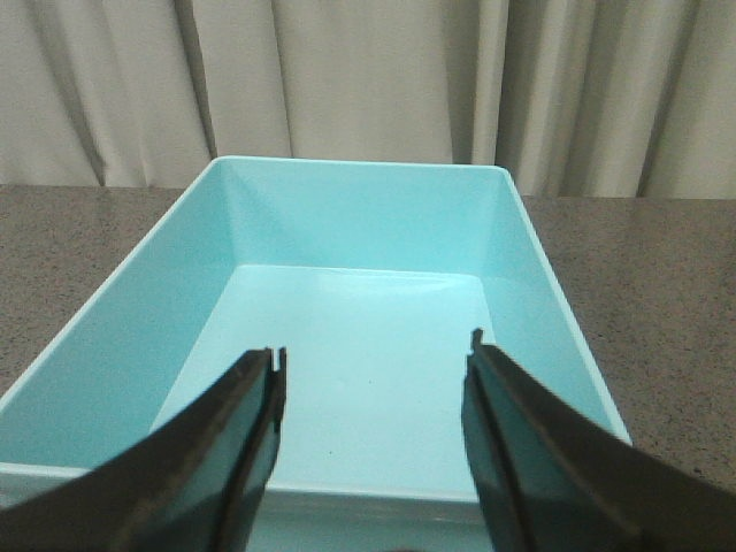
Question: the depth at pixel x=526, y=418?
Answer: 8.5 cm, roughly.

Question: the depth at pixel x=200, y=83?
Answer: 61.5 cm, roughly.

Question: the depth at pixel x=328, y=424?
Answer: 34.4 cm, roughly.

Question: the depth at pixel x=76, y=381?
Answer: 26.4 cm, roughly.

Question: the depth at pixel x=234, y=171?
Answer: 46.6 cm, roughly.

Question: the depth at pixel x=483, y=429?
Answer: 10.3 cm, roughly.

